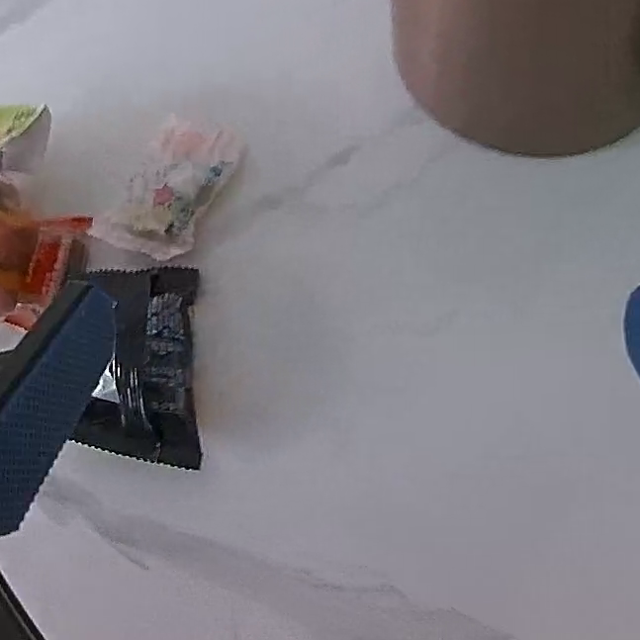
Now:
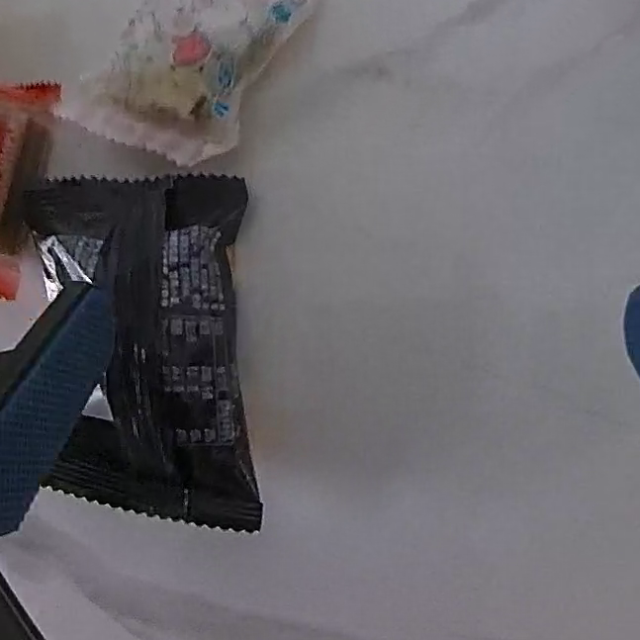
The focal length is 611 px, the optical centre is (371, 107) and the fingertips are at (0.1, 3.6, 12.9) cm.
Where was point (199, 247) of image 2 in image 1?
[169, 304]
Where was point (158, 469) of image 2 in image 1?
[141, 430]
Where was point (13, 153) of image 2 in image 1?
[64, 257]
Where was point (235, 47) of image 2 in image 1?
[189, 193]
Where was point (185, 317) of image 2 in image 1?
[159, 340]
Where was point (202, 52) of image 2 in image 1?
[169, 197]
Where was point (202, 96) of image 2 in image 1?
[170, 222]
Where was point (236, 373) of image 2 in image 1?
[190, 375]
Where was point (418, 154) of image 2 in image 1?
[297, 249]
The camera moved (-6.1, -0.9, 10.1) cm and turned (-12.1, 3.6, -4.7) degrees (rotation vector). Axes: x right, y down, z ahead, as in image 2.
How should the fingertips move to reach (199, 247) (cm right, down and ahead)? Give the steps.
In image 1: (169, 304)
Lens distortion: too large to triangulate
Depth ≈ 13.1 cm
Right of the camera ≈ -3.9 cm
Down from the camera ≈ 3.1 cm
From the fingertips = (right, down, depth) − fingertips = (-3.9, 3.1, 13.1) − (0.1, 3.6, 12.9) = (-4.0, -0.5, 0.2) cm
Would the fingertips close on that exact spot? maybe
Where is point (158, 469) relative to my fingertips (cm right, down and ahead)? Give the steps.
In image 1: (141, 430)
Lens distortion: large, but it mostly cancels out here
Without the rotation = (141, 430) rotated by (12.1, -3.6, 4.7) degrees = (97, 266)
Shift in y = 266 − 469 = -203 px
Pixels from centre = 266 − 107 = 159 px
Depth = (focal length × move down − pixels from centre × move ahead) / shift = (611 × (-0.9) − 159 × 10.1) / (-203) = (-549.9 − 1605.9) / (-203) = -2155.8 / (-203) = 10.6 cm
Right of the camera ≈ -4.5 cm
Down from the camera ≈ 7.6 cm
From the fingertips = (right, down, depth) − fingertips = (-4.5, 7.6, 10.6) − (0.1, 3.6, 12.9) = (-4.6, 4.0, -2.3) cm
Would the fingertips close on that exact spot? no
